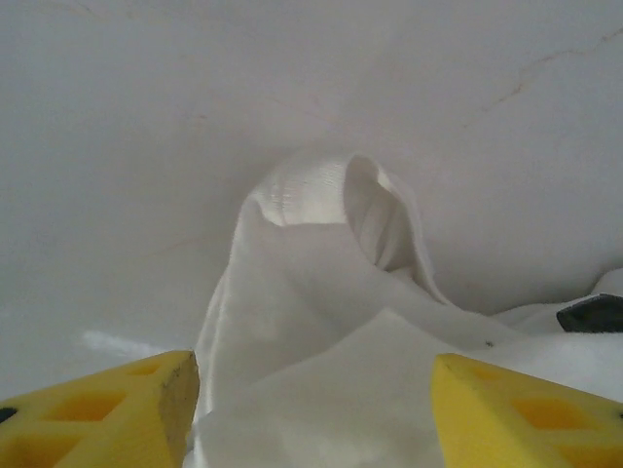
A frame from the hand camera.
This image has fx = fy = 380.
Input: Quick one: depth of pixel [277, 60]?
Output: That's 15.0cm.
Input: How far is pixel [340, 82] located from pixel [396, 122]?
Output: Estimated: 3.0cm.
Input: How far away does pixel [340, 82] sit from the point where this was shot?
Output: That's 15.7cm.
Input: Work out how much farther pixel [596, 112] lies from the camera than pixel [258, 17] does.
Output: Estimated 4.5cm.
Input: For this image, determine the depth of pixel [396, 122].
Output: Somewhere near 16.7cm.
